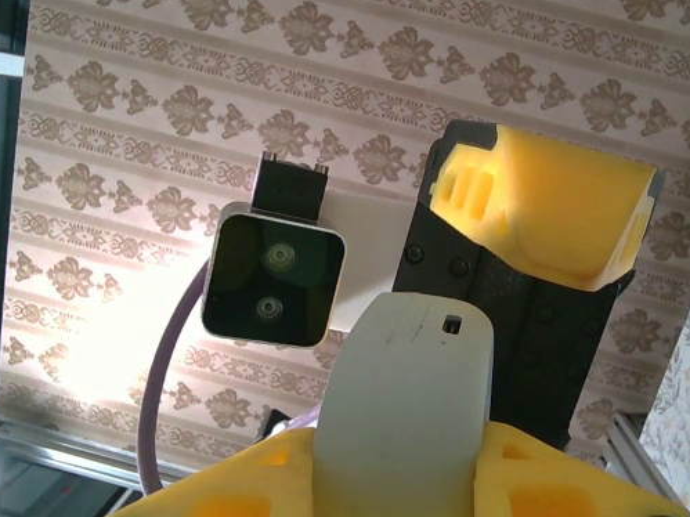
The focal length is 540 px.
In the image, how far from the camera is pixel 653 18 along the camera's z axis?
25.22 inches

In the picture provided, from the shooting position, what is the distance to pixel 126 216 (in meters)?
0.799

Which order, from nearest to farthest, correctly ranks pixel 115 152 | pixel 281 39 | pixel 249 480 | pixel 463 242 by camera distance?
1. pixel 249 480
2. pixel 463 242
3. pixel 281 39
4. pixel 115 152

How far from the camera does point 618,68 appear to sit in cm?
66.0

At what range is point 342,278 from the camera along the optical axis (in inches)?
7.35

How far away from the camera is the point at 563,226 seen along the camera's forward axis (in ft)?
0.332

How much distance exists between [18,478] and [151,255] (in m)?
3.455

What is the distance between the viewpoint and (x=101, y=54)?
2.467 ft

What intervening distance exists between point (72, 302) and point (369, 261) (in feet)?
2.552

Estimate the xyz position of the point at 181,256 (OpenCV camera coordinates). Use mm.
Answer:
(-235, -3, 801)

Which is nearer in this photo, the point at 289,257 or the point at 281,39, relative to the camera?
the point at 289,257

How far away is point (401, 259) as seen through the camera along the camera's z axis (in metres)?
0.175

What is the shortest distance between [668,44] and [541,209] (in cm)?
70.5

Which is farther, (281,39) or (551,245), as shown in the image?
(281,39)

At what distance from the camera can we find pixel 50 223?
32.15 inches

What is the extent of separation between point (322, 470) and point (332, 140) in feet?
2.237

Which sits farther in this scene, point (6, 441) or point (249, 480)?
point (6, 441)

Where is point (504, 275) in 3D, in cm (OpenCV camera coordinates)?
(5.1, 0.6, 17.0)

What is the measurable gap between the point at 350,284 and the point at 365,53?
1.922ft

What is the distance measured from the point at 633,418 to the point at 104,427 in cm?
80.7

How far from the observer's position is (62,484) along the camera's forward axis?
3475 mm

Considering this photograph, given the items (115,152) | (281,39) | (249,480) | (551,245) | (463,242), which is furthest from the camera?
(115,152)

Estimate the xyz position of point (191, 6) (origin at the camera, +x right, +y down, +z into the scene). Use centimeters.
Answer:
(-20.2, -33.4, 72.1)
